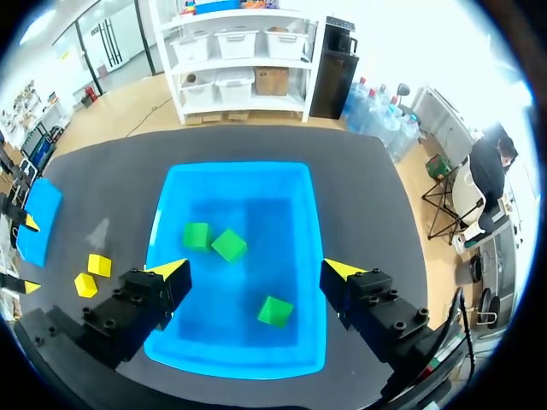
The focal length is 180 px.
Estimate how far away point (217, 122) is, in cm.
144.6
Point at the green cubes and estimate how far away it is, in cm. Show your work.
Pixel: (229, 245)
Endpoints: (220, 256), (239, 236)
Apparent size = sqrt((239 - 220)^2 + (256 - 236)^2) = 28 px
Real size ≈ 3.1 cm
Depth = focal length * real size / apparent size = 180 * 3.1 / 28 = 19.9 cm
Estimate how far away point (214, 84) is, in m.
1.171
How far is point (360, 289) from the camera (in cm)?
6.8
